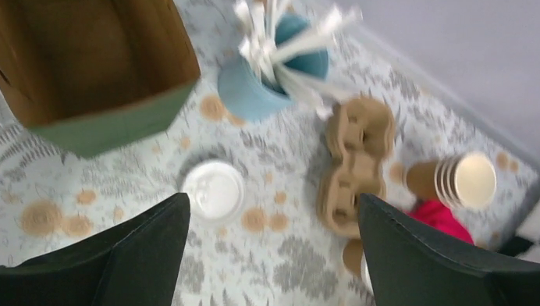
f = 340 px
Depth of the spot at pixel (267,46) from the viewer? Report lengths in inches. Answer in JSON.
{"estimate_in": 14.5}
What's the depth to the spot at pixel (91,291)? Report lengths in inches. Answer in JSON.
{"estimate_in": 2.8}
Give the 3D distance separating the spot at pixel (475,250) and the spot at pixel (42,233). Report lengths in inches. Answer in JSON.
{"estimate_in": 19.3}
